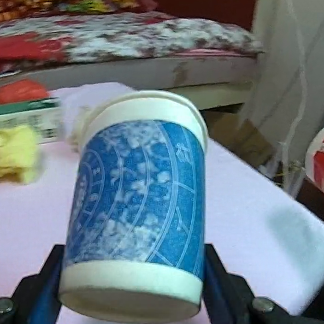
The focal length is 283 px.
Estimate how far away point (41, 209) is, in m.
0.280
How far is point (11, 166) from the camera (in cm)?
28.6
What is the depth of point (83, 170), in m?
0.111
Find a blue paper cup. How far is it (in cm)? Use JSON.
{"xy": [137, 206], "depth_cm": 9.0}
